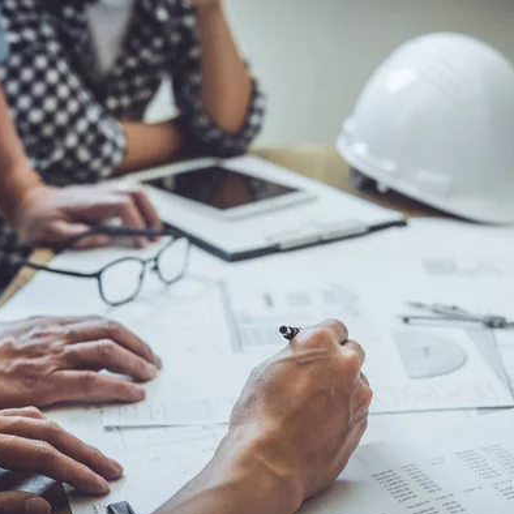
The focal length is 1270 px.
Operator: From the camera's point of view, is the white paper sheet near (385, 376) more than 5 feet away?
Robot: no
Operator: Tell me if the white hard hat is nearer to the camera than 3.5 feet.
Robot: no
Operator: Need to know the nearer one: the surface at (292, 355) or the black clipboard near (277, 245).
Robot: the surface at (292, 355)
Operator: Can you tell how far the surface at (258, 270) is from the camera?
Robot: ~4.0 feet
